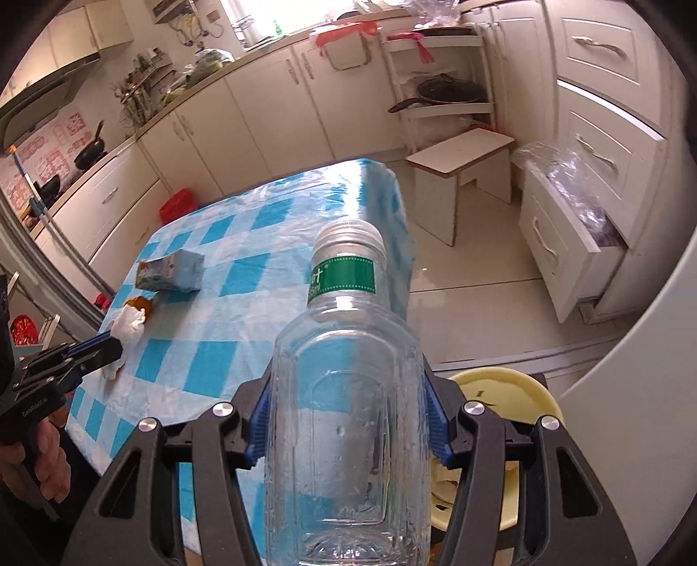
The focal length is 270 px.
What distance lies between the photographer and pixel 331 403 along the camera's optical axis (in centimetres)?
8.0

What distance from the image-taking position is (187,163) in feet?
4.130

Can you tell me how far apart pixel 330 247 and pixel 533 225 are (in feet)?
1.962

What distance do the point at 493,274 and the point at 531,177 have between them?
0.298 meters

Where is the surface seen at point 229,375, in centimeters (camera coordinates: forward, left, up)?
(20.4, 10.1, -7.1)

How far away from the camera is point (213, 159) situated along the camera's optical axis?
4.113 ft

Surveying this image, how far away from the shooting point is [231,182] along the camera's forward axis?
1386 mm

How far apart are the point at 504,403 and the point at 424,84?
1.107 metres

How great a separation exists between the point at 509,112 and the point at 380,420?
100.0 cm

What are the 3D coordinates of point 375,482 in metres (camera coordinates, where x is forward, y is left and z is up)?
(0.065, -0.008, -0.057)

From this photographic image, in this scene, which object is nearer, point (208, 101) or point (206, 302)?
point (206, 302)

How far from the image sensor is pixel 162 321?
286 millimetres

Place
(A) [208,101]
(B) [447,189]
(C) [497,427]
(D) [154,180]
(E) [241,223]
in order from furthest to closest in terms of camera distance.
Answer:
(D) [154,180] > (A) [208,101] > (B) [447,189] > (E) [241,223] > (C) [497,427]

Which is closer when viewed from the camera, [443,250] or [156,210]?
[443,250]

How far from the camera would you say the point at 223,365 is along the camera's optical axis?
21.3 centimetres

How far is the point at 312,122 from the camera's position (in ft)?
3.584

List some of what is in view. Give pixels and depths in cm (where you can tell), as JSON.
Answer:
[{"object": "yellow bin", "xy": [505, 392], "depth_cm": 32.1}, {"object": "low stool", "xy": [462, 166], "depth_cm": 60.9}, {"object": "tissue", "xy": [129, 325], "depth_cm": 15.4}, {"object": "clear plastic bottle", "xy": [346, 392]}]

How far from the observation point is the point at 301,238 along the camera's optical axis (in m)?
0.292
